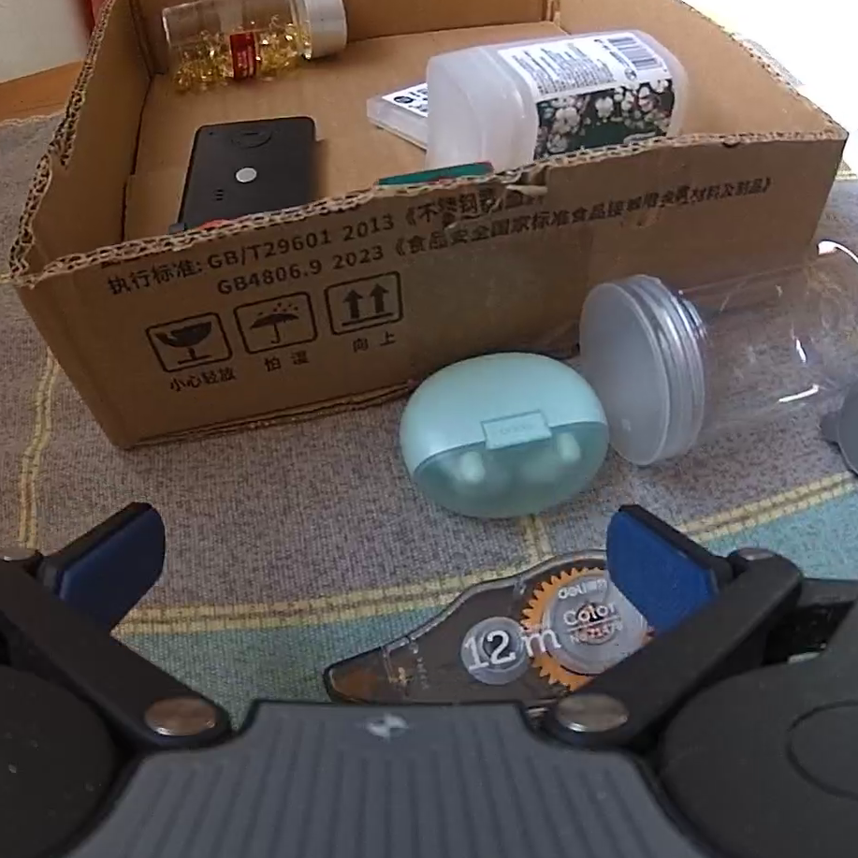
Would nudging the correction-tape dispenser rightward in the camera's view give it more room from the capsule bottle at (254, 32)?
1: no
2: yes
2
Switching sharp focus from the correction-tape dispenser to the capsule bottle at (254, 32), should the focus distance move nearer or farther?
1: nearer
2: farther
2
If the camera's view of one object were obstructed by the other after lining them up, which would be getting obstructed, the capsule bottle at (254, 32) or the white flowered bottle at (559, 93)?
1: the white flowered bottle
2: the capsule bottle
2
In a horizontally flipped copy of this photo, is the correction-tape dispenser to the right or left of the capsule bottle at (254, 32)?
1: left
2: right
1
